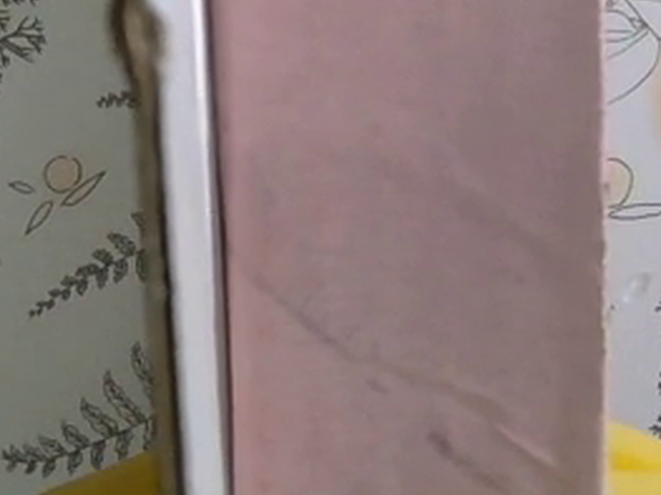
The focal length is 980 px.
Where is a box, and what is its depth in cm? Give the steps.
Position in the image: (403, 8)
Edges: (221, 111), (600, 103)
Span in pixels = √((600 − 221)² + (111 − 103)²) = 379 px
Physical span ≈ 2.4 cm
Depth = focal length × physical span ÷ span in pixels = 980 × 2.4 ÷ 379 = 6.2 cm
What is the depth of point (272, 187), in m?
0.06
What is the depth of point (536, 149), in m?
0.06
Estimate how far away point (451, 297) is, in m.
0.06
